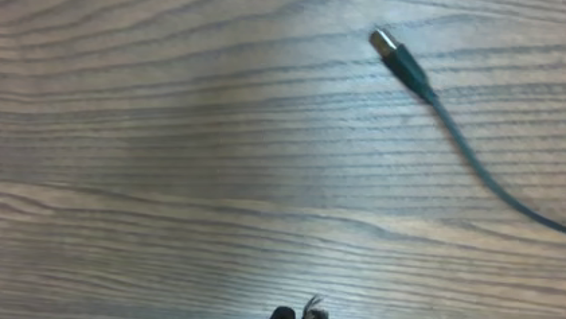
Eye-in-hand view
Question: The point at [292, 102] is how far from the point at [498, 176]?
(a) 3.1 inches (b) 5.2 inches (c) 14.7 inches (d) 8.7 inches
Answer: b

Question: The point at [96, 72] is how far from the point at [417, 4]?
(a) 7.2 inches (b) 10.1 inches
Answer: a

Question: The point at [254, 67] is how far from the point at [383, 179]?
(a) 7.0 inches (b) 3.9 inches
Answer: b

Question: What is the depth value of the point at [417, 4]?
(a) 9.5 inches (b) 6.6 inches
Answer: a

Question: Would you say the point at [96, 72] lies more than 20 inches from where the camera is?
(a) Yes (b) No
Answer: b

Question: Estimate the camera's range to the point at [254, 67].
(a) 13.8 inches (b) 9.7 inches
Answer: b

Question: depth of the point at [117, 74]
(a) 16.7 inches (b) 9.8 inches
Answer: b

